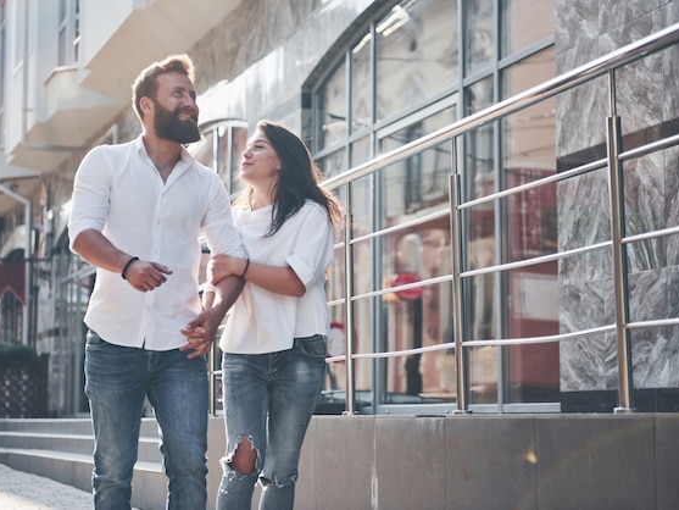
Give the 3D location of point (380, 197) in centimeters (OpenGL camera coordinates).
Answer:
(33, 47, -997)

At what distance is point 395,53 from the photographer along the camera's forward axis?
9.96 m

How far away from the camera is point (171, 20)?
44.6 feet

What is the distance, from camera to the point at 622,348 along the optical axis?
4252 millimetres

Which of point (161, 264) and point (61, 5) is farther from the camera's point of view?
point (61, 5)

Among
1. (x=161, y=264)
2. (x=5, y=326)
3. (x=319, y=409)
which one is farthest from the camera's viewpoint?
(x=5, y=326)

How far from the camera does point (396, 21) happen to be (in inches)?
391

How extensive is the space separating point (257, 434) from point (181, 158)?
1.05 metres

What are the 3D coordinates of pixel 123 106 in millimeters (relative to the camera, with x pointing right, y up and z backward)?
(-3037, 2085, -17368)

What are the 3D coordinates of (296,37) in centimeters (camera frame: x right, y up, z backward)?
(-39, 198, -1122)

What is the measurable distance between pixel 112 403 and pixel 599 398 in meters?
3.16

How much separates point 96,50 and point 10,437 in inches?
192

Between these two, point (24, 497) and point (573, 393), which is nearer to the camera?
point (573, 393)

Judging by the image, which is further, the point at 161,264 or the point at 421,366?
the point at 421,366

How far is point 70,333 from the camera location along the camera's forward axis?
69.7ft

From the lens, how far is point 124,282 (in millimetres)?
4272

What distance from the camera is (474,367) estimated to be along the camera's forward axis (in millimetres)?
8385

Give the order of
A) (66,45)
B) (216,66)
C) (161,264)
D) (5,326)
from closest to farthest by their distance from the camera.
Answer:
1. (161,264)
2. (216,66)
3. (66,45)
4. (5,326)

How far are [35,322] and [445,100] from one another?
634 inches

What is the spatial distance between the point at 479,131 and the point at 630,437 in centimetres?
473

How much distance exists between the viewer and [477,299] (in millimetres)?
8393

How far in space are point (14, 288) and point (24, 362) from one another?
3.72 metres

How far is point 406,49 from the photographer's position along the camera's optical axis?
9822mm
